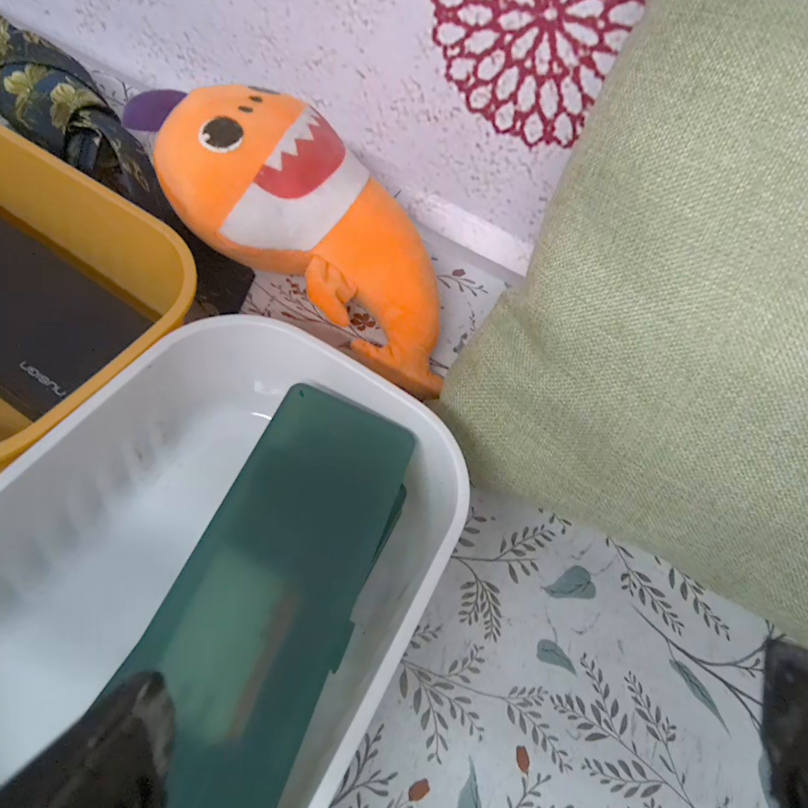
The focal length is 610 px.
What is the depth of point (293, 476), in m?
0.283
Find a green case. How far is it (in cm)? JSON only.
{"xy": [253, 621], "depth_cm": 24.6}
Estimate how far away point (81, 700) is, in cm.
25.1
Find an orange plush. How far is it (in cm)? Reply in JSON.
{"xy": [266, 183], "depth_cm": 35.8}
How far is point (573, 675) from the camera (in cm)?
31.7
